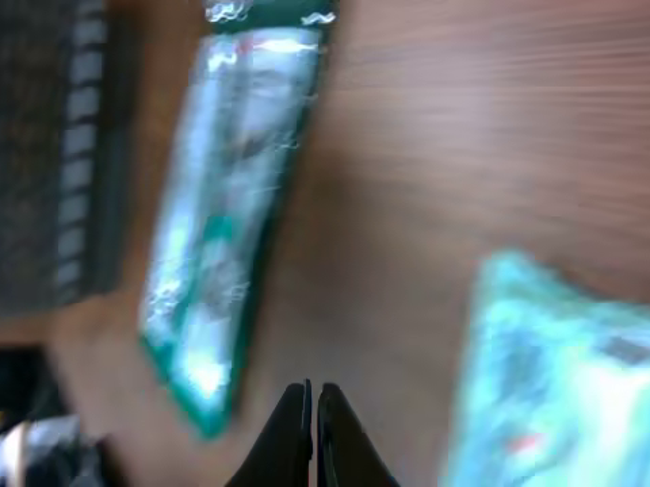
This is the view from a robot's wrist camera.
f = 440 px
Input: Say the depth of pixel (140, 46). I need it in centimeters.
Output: around 46.3 cm
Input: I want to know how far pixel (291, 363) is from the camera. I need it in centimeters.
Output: around 24.1 cm
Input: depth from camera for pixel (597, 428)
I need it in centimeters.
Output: around 10.9 cm
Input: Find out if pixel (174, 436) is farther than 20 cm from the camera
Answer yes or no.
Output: yes
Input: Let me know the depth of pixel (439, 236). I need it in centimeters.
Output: around 17.4 cm
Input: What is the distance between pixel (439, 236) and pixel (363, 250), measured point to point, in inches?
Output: around 1.6 in
